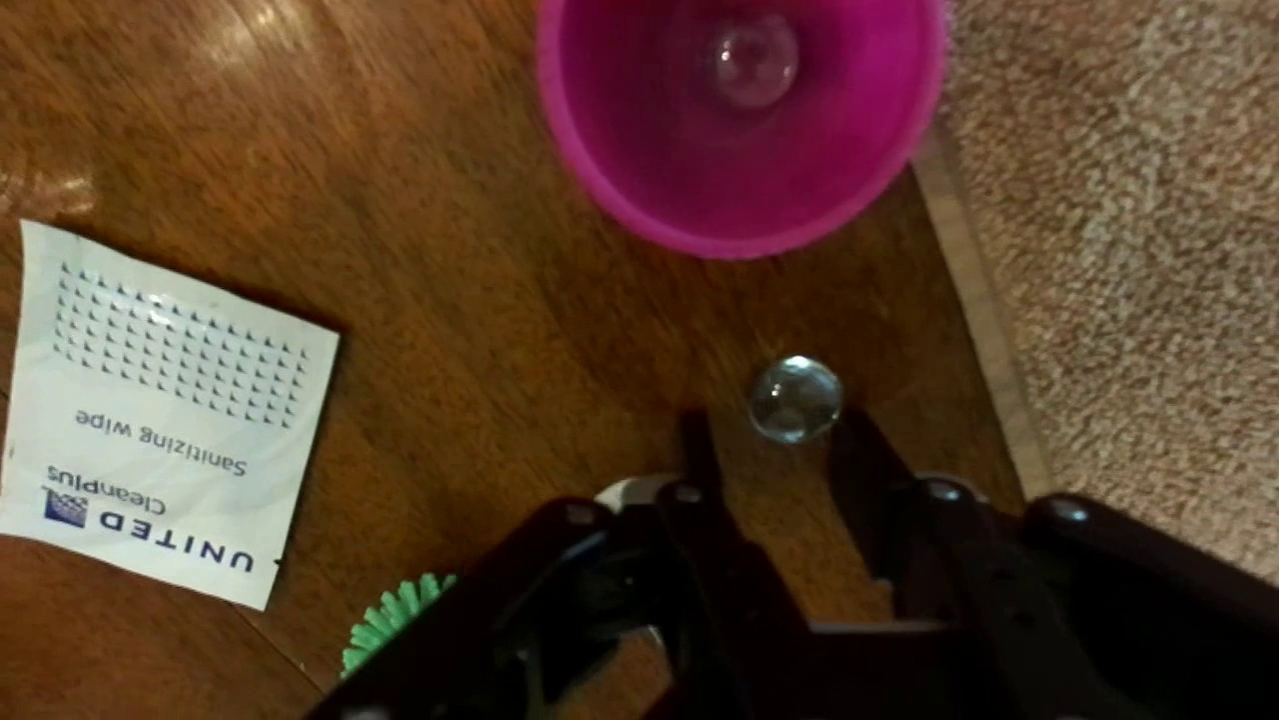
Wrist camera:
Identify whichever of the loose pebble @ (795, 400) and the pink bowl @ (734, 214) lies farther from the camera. The loose pebble
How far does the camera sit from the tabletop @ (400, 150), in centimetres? 14cm
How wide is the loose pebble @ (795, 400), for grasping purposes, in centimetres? 2cm
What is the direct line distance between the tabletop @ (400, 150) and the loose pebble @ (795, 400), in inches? 4in
